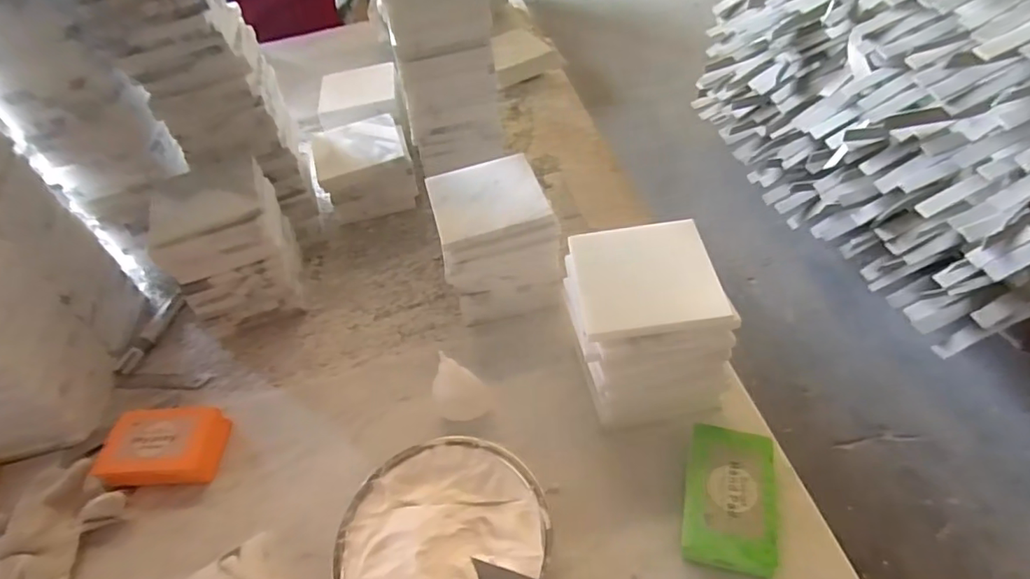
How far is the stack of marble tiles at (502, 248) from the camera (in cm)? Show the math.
Endpoints: (482, 163), (516, 315)
Physical size ≈ 15.4 cm
Size in pixels = √((516 - 482)² + (315 - 163)²) = 156 px
Focal length ≈ 560 px
Distance = focal length · physical size / size in pixels = 560 · 15.4 / 156 = 55.3 cm
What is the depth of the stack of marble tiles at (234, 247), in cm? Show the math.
Endpoints: (197, 167), (250, 324)
Physical size ≈ 17.4 cm
Size in pixels = √((250 - 197)² + (324 - 167)²) = 166 px
Distance = focal length · physical size / size in pixels = 560 · 17.4 / 166 = 58.7 cm
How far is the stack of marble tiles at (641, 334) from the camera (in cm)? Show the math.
Endpoints: (652, 223), (652, 421)
Physical size ≈ 15.9 cm
Size in pixels = 421 - 223 = 198 px
Distance = focal length · physical size / size in pixels = 560 · 15.9 / 198 = 45.0 cm
